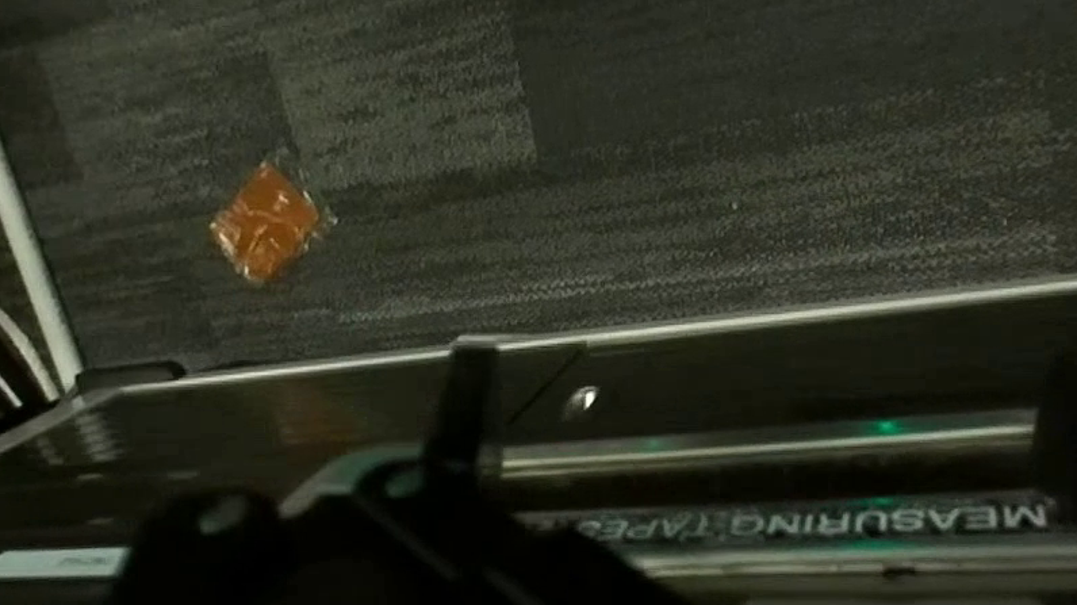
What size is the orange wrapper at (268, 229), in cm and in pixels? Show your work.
Real span ≈ 11.5 cm
Edges: (233, 197), (299, 257)
Span in the image = √((299 − 233)² + (257 − 197)²) = 89 px
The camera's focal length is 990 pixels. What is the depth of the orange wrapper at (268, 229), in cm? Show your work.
Depth = focal length × real span ÷ span in the image = 990 × 11.5 ÷ 89 = 127.9 cm
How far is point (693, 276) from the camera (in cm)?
112.6
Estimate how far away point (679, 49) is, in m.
1.055
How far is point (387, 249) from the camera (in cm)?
122.7
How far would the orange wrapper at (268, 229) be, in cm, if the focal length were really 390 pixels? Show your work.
Depth = focal length × real span ÷ span in the image = 390 × 11.5 ÷ 89 = 50.4 cm
